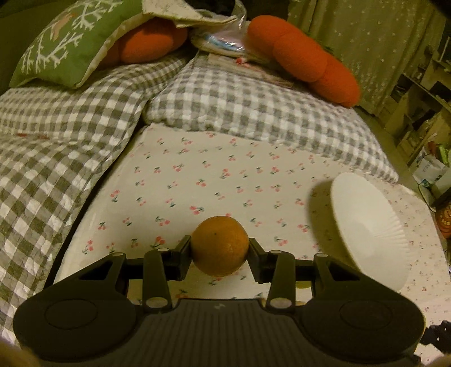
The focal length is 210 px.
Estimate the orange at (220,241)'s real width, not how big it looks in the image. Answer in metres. 0.038
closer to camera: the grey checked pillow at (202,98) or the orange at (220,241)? orange
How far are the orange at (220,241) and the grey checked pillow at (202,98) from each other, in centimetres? 28.4
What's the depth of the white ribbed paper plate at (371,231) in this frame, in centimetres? 28.7
